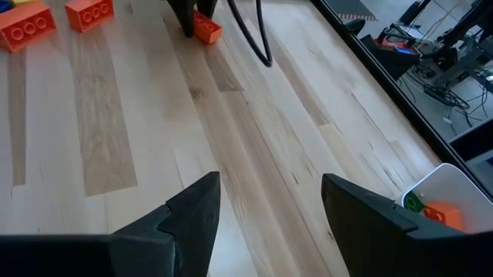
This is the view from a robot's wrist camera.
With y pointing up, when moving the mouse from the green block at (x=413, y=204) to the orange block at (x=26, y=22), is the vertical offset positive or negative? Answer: positive
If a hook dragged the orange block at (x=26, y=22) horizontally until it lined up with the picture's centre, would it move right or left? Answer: right
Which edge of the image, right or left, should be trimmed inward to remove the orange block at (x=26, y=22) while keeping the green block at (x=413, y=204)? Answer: left
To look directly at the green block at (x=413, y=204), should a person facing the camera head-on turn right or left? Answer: left
